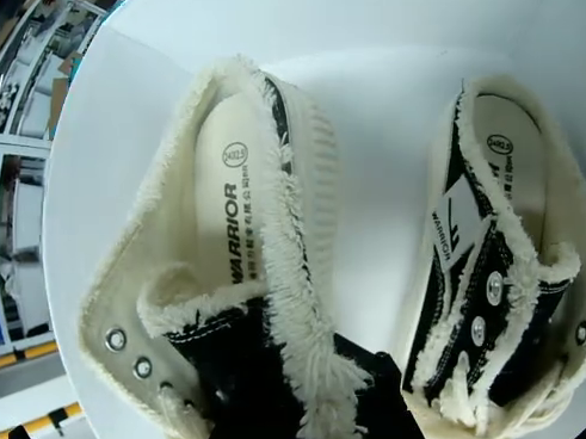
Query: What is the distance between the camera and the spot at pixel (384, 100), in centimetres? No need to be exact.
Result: ~16 centimetres
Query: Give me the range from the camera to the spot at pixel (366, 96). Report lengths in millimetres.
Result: ~163 millimetres
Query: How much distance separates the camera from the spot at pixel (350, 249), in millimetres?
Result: ~163 millimetres
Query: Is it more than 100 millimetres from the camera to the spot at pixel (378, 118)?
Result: yes
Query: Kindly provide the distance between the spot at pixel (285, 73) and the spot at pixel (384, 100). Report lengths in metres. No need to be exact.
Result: ~0.09 metres
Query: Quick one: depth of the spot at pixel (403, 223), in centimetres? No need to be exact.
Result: ~15 centimetres
